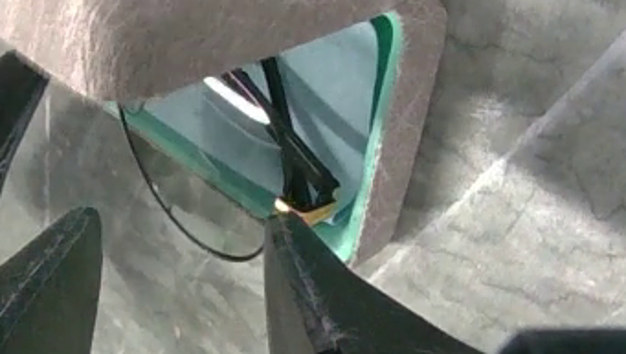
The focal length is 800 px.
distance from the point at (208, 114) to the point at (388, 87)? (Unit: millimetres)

roughly 62 millimetres

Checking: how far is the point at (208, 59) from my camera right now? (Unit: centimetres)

Maybe 11.8 centimetres.

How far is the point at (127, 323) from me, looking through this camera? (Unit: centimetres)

Close to 29.2 centimetres.

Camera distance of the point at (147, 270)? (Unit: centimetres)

Approximately 27.1 centimetres.

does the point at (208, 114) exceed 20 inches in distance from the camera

No

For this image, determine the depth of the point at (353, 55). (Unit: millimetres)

Its depth is about 166 millimetres.

